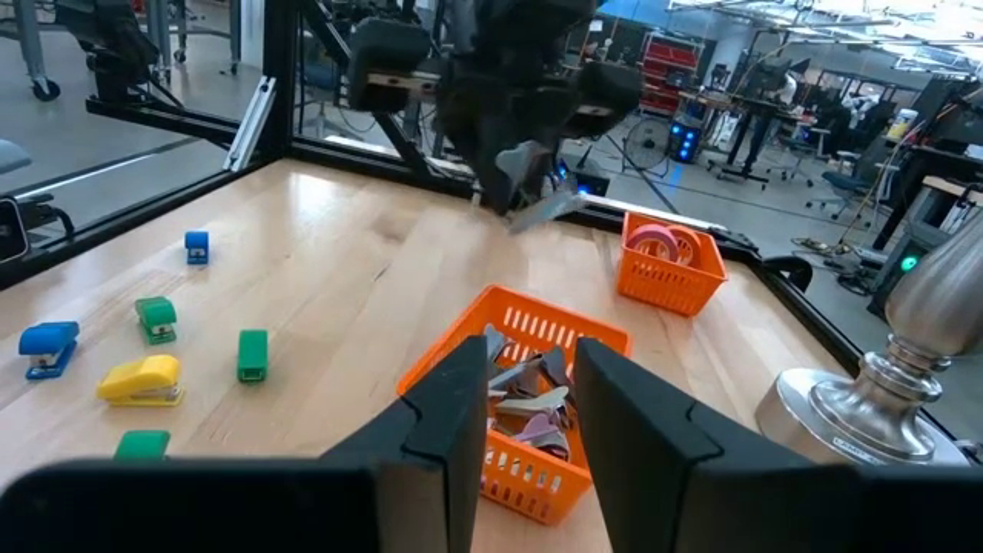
How wide is the yellow stapler from the gripper's point of view? No need to be exact. Answer in a sentence.
A grasp on the yellow stapler requires a jaw opening of about 26 mm.
What distance separates the yellow stapler seen at 139,384 from the pink tape roll seen at 650,238? No need to be exact. Answer in a sentence.
distance from the yellow stapler seen at 139,384 to the pink tape roll seen at 650,238 is roughly 507 mm
What's the span of the yellow stapler along its longest direction? No need to be exact. Answer in a sentence.
Measured along its longest side, the yellow stapler is about 39 mm.
What depth would a depth sensor at the camera report for the yellow stapler? No need to be exact. Answer in a sentence.
From the viewpoint of this photo, the yellow stapler is 270 mm away.
